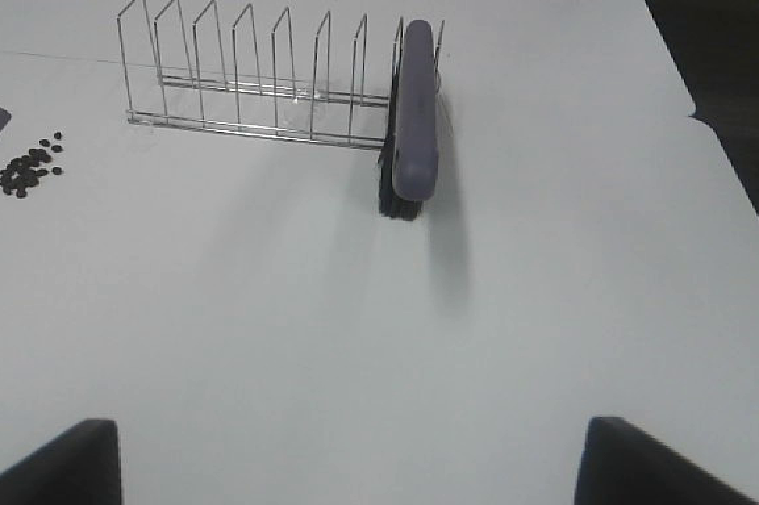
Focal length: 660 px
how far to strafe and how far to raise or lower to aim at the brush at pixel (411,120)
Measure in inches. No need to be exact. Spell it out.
Right: two inches, up: one inch.

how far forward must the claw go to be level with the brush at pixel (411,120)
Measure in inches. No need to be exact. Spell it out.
Fourteen inches.

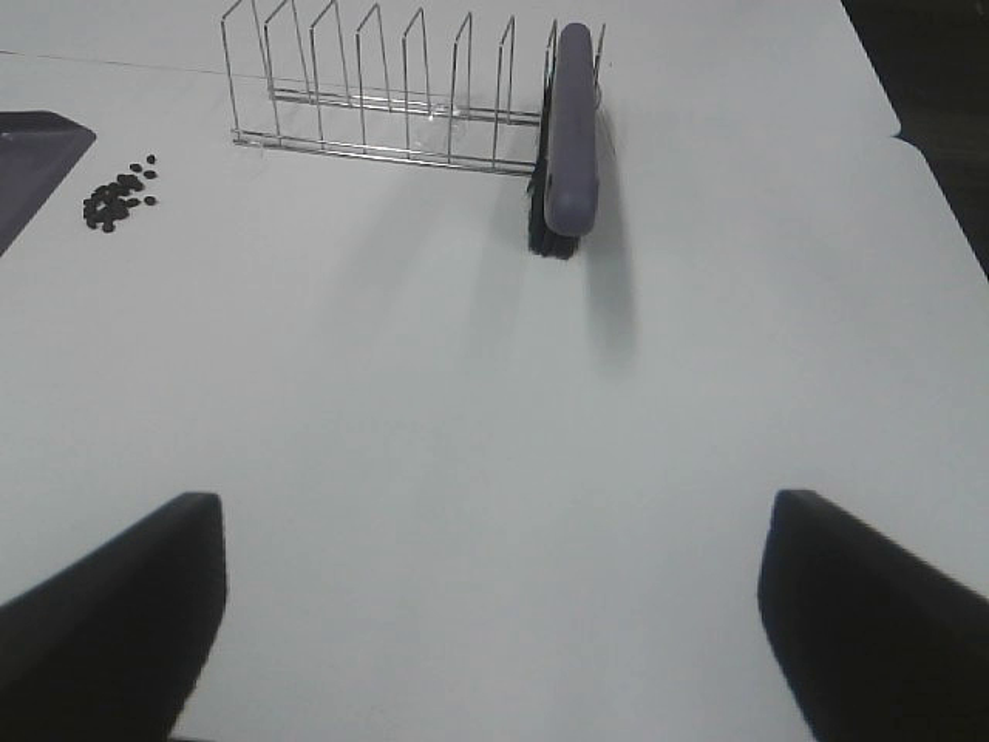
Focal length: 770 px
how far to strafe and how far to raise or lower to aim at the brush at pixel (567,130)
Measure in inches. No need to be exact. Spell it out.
Right: two inches, up: one inch.

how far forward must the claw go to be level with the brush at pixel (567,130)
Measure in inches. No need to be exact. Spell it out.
Fourteen inches.

